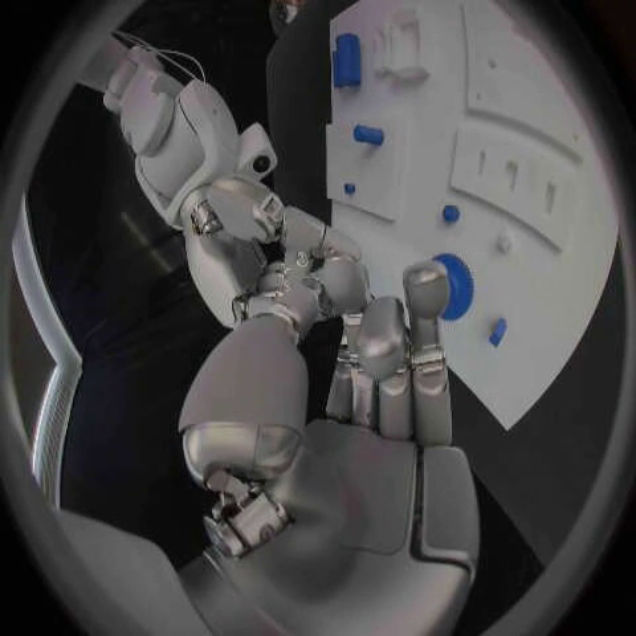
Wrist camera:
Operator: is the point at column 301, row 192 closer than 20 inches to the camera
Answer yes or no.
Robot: yes
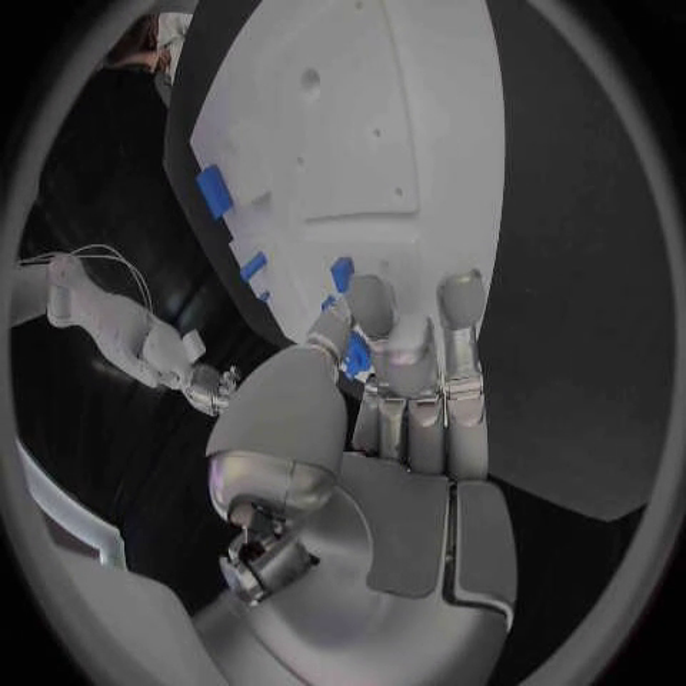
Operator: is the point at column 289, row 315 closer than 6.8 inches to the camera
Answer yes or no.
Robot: no
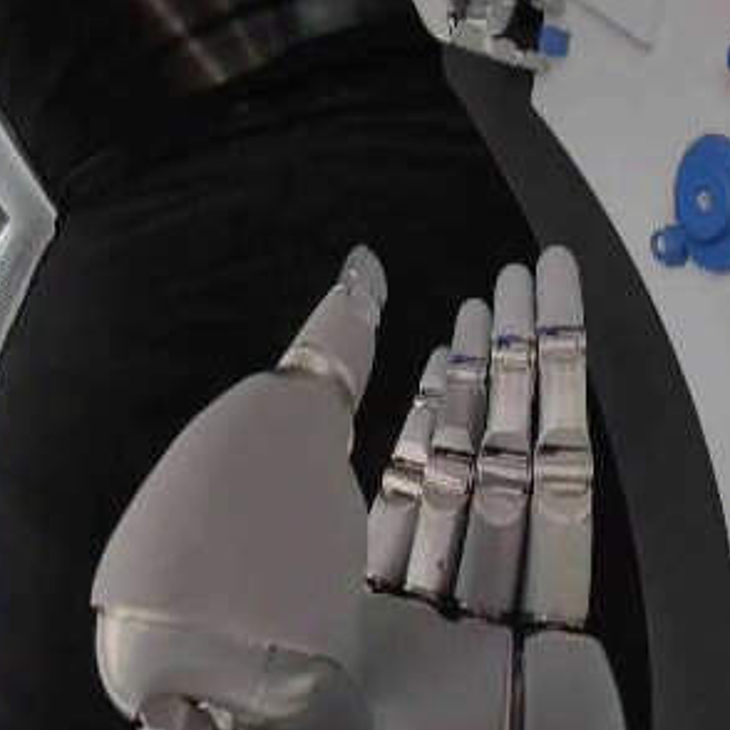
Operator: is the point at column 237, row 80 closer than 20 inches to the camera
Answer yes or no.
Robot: no
